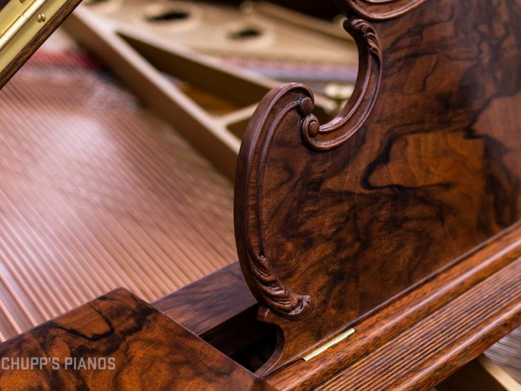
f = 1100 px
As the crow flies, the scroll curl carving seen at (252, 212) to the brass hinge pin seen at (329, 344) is 12.6 cm.
